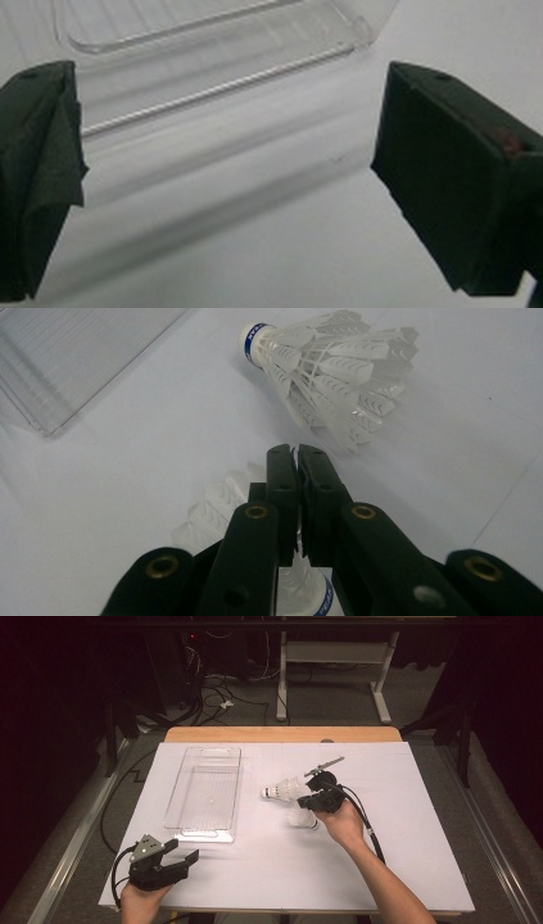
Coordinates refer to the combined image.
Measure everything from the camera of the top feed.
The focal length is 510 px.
(1) Compute the depth of the surface at <56, 141> in camera coordinates. Use centimetres. Roughly is fine.
Solution: approx. 9 cm
(2) Estimate the camera's range to the surface at <196, 267>. Use centimetres. Roughly is fine.
Solution: approx. 14 cm
(3) Tell me how far into the scene the surface at <325, 272> sits, measured from the camera. Use centimetres. Roughly is fine.
Solution: approx. 15 cm
(4) Please determine whether the surface at <441, 17> is closer to the camera than the surface at <38, 209>. Reply YES or NO.
Solution: NO
(5) distance from camera to the surface at <155, 189>? Use centimetres. Roughly is fine.
Solution: approx. 15 cm
(6) For this image, determine the depth of the surface at <121, 17>. Use centimetres. Roughly is fine.
Solution: approx. 18 cm
(7) Any idea how far the surface at <56, 141> is from the surface at <121, 17>? Use centimetres. Roughly is fine.
Solution: approx. 10 cm
(8) How far is the surface at <441, 17> located from the surface at <38, 209>? Use centimetres. Roughly is fine.
Solution: approx. 19 cm
